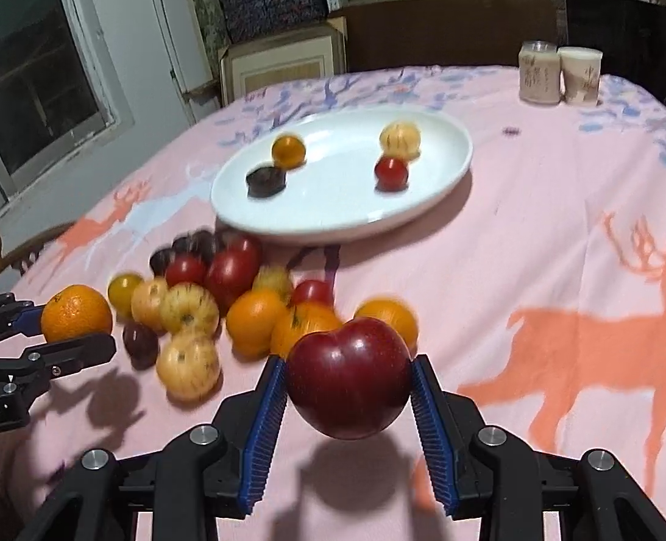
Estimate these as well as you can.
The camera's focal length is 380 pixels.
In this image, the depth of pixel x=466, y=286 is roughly 23.2 centimetres.
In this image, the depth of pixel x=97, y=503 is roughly 5.0 centimetres.
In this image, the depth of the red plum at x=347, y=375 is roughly 10.4 centimetres.
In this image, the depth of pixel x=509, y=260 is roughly 23.8 centimetres.
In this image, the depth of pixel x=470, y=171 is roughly 34.2 centimetres.
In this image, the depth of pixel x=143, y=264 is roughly 34.4 centimetres.
